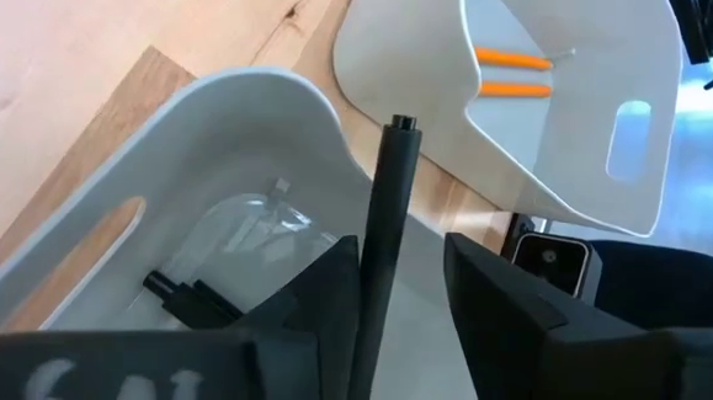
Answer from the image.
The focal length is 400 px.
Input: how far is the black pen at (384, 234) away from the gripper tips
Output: 1cm away.
